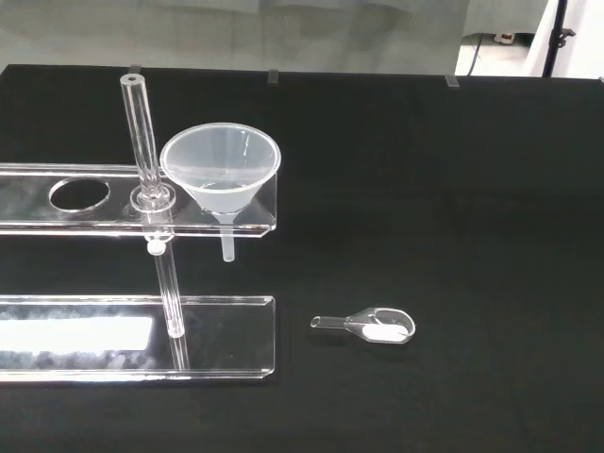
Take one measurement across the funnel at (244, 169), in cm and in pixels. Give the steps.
Real size ~ 7.5 cm
Opposite edges: (197, 202), (277, 147)
Apparent size = sqrt((277 - 197)**2 + (202 - 147)**2) = 97 px
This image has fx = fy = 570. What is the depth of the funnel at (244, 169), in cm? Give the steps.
Distance = focal length * real size / apparent size = 570 * 7.5 / 97 = 44.1 cm
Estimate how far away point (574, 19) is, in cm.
131.0
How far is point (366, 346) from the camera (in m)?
0.586
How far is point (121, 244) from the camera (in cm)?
67.7
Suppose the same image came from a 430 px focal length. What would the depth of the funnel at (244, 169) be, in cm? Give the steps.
Distance = focal length * real size / apparent size = 430 * 7.5 / 97 = 33.2 cm
